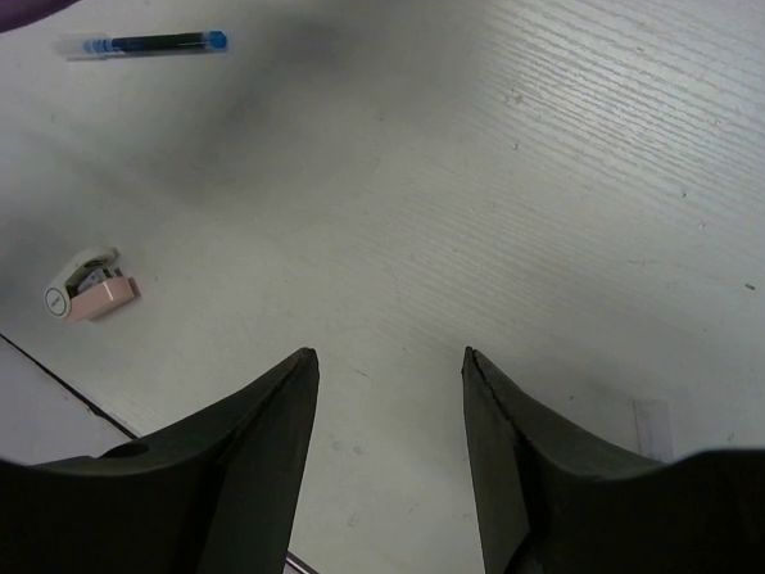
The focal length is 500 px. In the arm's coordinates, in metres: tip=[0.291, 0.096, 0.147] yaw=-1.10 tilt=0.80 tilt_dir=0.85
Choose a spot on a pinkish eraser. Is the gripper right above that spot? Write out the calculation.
Pinkish eraser: at (116, 290)
Going straight down, the gripper lands at: (489, 298)
Offset right in the image ≈ -0.264 m
Offset up in the image ≈ -0.008 m
Image right, in the arm's axes = (cos(yaw), sin(yaw)) = (cos(-1.10), sin(-1.10)) = (0.454, -0.891)
Image up, in the arm's axes = (-sin(yaw), cos(yaw)) = (0.891, 0.454)
Move = offset right × image right + offset up × image up = -0.264 × (0.454, -0.891) + (-0.008) × (0.891, 0.454) = (-0.127, 0.232) m
New position = tip + move = (0.291, 0.096) + (-0.127, 0.232) = (0.164, 0.328) m
Length of the move = √((-0.127)² + 0.232²) = 0.264 m
Lined up (within 0.02 m)? 0.264 ≥ 0.02, so no
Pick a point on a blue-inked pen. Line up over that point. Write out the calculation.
Blue-inked pen: at (81, 46)
Going straight down, the gripper lands at: (489, 298)
Offset right in the image ≈ -0.290 m
Offset up in the image ≈ 0.160 m
Image right, in the arm's axes = (cos(yaw), sin(yaw)) = (cos(-1.10), sin(-1.10)) = (0.454, -0.891)
Image up, in the arm's axes = (-sin(yaw), cos(yaw)) = (0.891, 0.454)
Move = offset right × image right + offset up × image up = -0.290 × (0.454, -0.891) + 0.160 × (0.891, 0.454) = (0.011, 0.331) m
New position = tip + move = (0.291, 0.096) + (0.011, 0.331) = (0.302, 0.427) m
Length of the move = √(0.011² + 0.331²) = 0.331 m
Lined up to begin with (within 0.02 m)? 0.331 ≥ 0.02, so no
